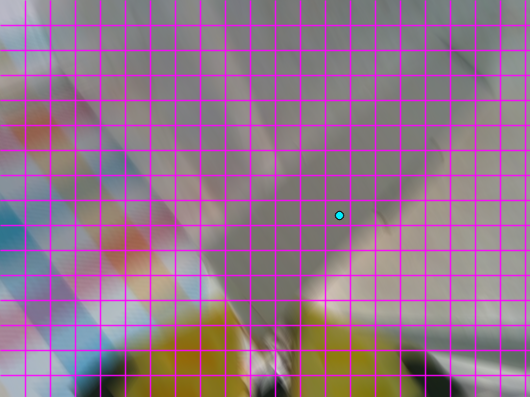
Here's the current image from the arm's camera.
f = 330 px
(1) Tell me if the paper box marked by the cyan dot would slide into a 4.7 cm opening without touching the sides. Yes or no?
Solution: yes
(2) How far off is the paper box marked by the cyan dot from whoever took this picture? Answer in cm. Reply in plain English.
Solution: 9.2 cm.
